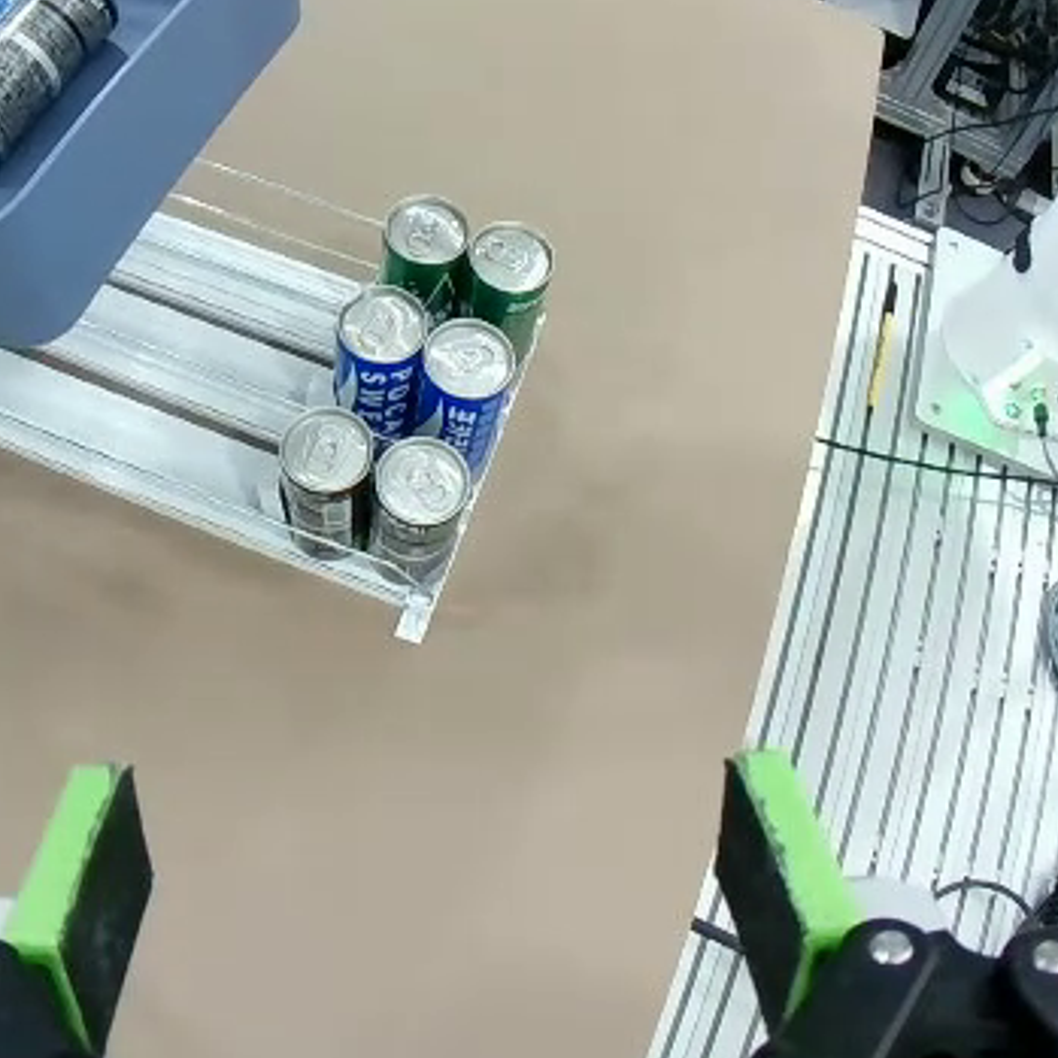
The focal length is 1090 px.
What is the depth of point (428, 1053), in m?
0.566
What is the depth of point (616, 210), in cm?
84.3
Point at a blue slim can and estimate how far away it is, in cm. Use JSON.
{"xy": [468, 353], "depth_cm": 60.4}
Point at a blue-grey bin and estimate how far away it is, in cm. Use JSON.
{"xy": [1, 256], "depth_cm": 42.0}
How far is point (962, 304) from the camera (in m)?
0.956
